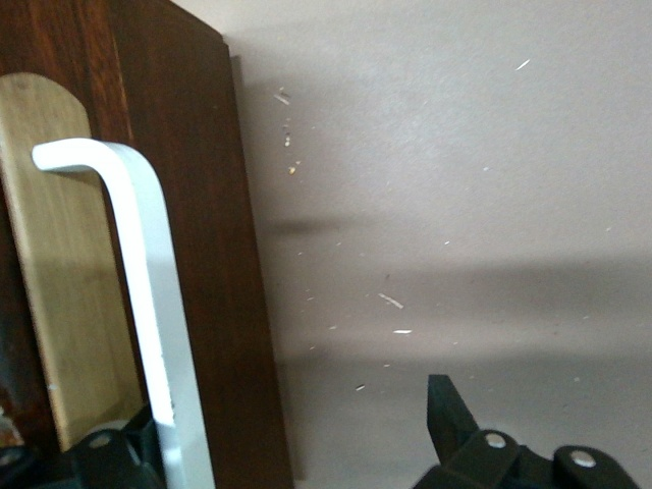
### distance from camera to the point at (246, 418)?
About 22.1 cm.

### distance from camera to the handle at (149, 305)?
About 11.7 cm.

### distance from camera to the point at (419, 378)?
About 25.0 cm.

### distance from camera to the point at (579, 441)?
About 22.6 cm.

### distance from camera to the point at (30, 57)?
About 14.4 cm.

### distance from camera to the point at (48, 282)?
About 12.1 cm.

### Estimate depth: the point at (442, 123).
About 22.2 cm.

